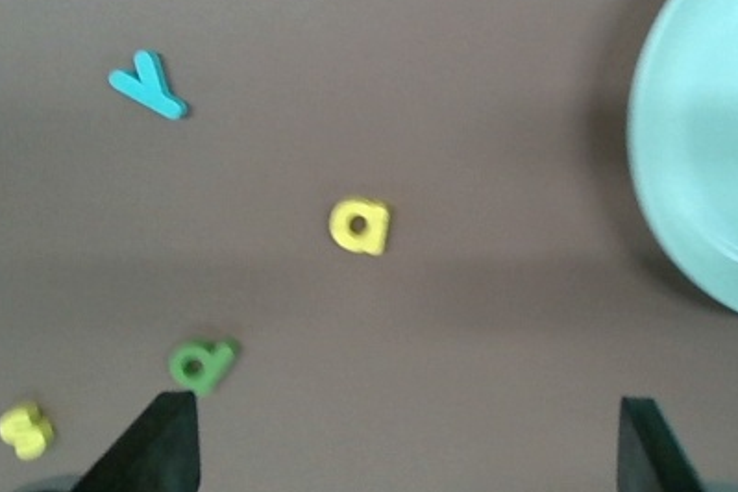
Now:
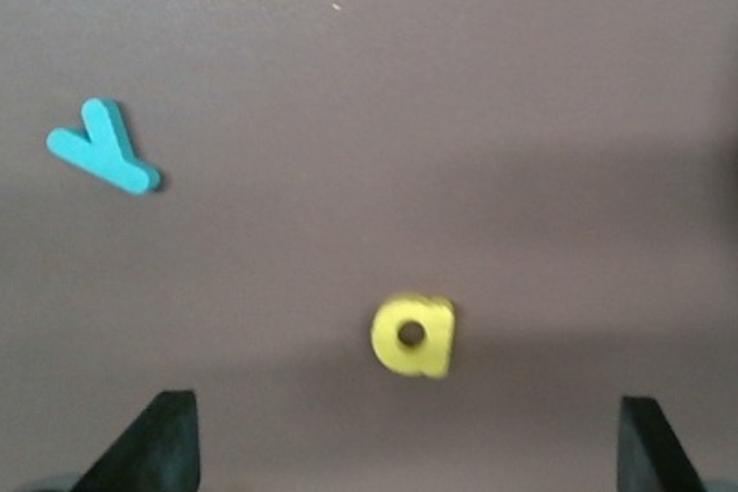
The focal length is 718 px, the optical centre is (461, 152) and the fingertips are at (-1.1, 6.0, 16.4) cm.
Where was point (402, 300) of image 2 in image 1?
[353, 201]
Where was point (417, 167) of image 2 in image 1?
[367, 110]
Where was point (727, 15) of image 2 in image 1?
[584, 17]
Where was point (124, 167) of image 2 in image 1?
[163, 99]
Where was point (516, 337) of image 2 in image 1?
[432, 231]
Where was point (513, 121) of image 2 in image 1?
[436, 82]
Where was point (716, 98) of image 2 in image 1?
[575, 76]
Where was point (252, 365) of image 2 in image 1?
[246, 242]
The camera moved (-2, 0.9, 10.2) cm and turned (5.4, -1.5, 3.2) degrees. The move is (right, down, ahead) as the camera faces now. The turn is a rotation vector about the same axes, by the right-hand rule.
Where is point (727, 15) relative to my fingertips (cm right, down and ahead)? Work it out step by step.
In image 1: (584, 17)
Lens distortion: small
With the camera's turn undone = (584, 17) rotated by (-5.4, 1.5, -3.2) degrees = (596, 78)
Parallax in x = 596 - 727 = -131 px
Pixels from centre = 596 - 461 = 135 px
Depth = (focal length * move right - pixels from centre * move ahead) / parallax = (718 * (-2) - 135 * 10.2) / (-131) = (-1436 - 1377) / (-131) = -2813 / (-131) = 21.5 cm
Right of the camera = (x - centre x) * depth / focal length = (727 - 461) * 21.5 / 718 = 8.0 cm
Down from the camera = (y - centre y) * depth / focal length = (15 - 152) * 21.5 / 718 = -4.1 cm
From the fingertips = (right, down, depth) - fingertips = (8.0, -4.1, 21.5) - (-1.1, 6.0, 16.4) = (9.1, -10.1, 5.1) cm
Between the fingers? no
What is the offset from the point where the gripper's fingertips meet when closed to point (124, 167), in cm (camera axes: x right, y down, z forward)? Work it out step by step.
In image 1: (163, 99)
Lens distortion: small
With the camera's turn undone = (163, 99) rotated by (-5.4, 1.5, -3.2) degrees = (185, 183)
Parallax in x = 185 - 124 = 61 px
Pixels from centre = 185 - 461 = -276 px
Depth = (focal length * move right - pixels from centre * move ahead) / parallax = (718 * (-2) - (-276) * 10.2) / 61 = (-1436 - (-2815.2)) / 61 = 1379.2 / 61 = 22.6 cm
Right of the camera = (x - centre x) * depth / focal length = (124 - 461) * 22.6 / 718 = -10.6 cm
Down from the camera = (y - centre y) * depth / focal length = (167 - 152) * 22.6 / 718 = 0.5 cm
From the fingertips = (right, down, depth) - fingertips = (-10.6, 0.5, 22.6) - (-1.1, 6.0, 16.4) = (-9.5, -5.5, 6.2) cm
Between the fingers? no
